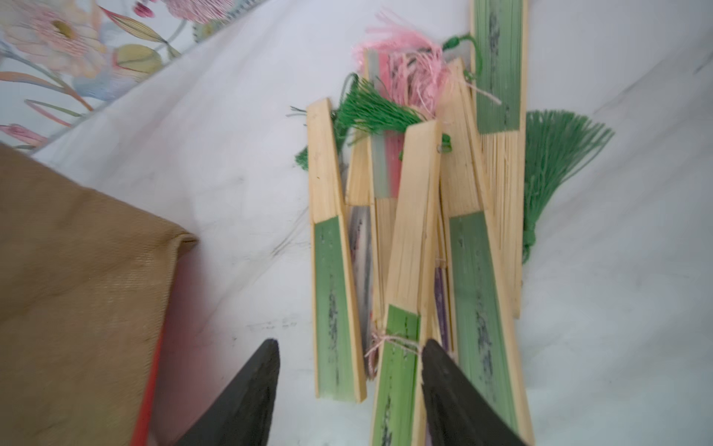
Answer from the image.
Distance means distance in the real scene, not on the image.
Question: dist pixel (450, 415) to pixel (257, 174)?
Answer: Looks like 223 millimeters.

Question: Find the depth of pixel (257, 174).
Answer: 239 millimeters or so.

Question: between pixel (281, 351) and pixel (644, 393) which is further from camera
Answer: Pixel (281, 351) is the farther one.

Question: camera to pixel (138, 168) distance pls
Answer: Estimated at 313 millimeters.

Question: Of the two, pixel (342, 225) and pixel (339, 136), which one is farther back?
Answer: That's pixel (339, 136).

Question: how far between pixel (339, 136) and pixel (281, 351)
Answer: It comes to 168 millimeters.

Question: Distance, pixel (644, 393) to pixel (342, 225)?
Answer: 175 millimeters

